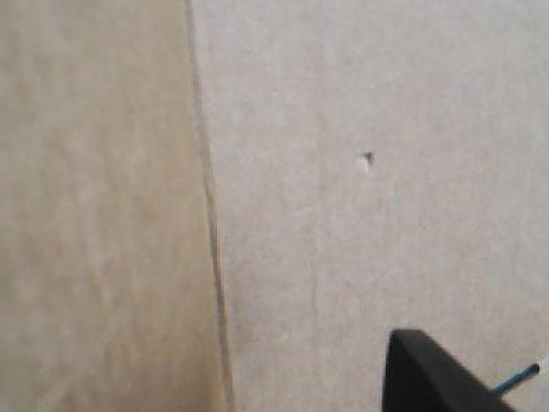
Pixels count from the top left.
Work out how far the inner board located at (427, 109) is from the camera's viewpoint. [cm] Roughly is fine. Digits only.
17
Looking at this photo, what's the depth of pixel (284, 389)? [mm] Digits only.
170
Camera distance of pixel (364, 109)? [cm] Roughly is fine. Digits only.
16
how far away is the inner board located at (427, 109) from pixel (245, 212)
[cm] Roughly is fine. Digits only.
6
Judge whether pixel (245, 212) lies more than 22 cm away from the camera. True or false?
false
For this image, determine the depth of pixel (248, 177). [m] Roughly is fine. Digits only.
0.15
